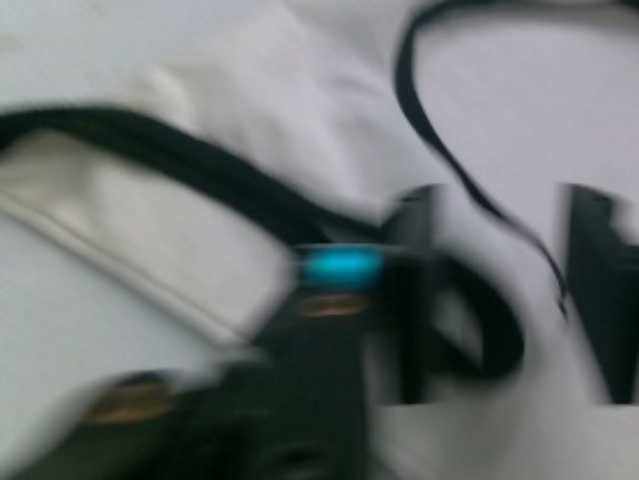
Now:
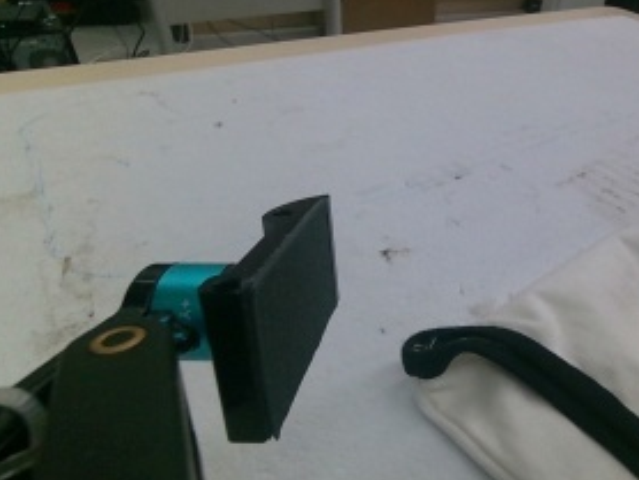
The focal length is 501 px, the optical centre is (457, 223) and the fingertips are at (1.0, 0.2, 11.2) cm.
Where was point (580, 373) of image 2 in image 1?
[181, 133]
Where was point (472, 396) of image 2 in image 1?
[64, 182]
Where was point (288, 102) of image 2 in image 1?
out of view
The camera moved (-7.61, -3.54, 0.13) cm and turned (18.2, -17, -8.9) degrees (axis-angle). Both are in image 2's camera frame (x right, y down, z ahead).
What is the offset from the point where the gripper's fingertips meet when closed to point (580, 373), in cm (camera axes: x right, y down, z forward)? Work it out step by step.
Match in image 1: (181, 133)
Lens distortion: small
Corrected for the turn = (181, 133) rotated by (-18.2, 17, 8.9) degrees = (358, 269)
Disparity in x = 358 - 580 = -222 px
Pixels from centre = 358 - 457 = -99 px
Depth = (focal length * move right - pixels from centre * move ahead) / disparity = (501 * (-7.61) - (-99) * 0.13) / (-222) = (-3812.61 - (-12.87)) / (-222) = -3799.74 / (-222) = 17.1 cm
Right of the camera = (x - centre x) * depth / focal length = (580 - 457) * 17.1 / 501 = 4.2 cm
Down from the camera = (y - centre y) * depth / focal length = (373 - 223) * 17.1 / 501 = 5.1 cm
From the fingertips = (right, down, depth) - fingertips = (4.2, 5.1, 17.1) - (1.0, 0.2, 11.2) = (3.2, 4.9, 5.9) cm
Between the fingers? no
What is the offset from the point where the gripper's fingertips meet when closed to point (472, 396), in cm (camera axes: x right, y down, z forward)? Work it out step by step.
Match in image 1: (64, 182)
Lens distortion: small
Corrected for the turn = (64, 182) rotated by (-18.2, 17, 8.9) degrees = (259, 296)
Disparity in x = 259 - 472 = -213 px
Pixels from centre = 259 - 457 = -198 px
Depth = (focal length * move right - pixels from centre * move ahead) / disparity = (501 * (-7.61) - (-198) * 0.13) / (-213) = (-3812.61 - (-25.74)) / (-213) = -3786.87 / (-213) = 17.8 cm
Right of the camera = (x - centre x) * depth / focal length = (472 - 457) * 17.8 / 501 = 0.5 cm
Down from the camera = (y - centre y) * depth / focal length = (396 - 223) * 17.8 / 501 = 6.1 cm
From the fingertips = (right, down, depth) - fingertips = (0.5, 6.1, 17.8) - (1.0, 0.2, 11.2) = (-0.5, 5.9, 6.6) cm
Between the fingers? no
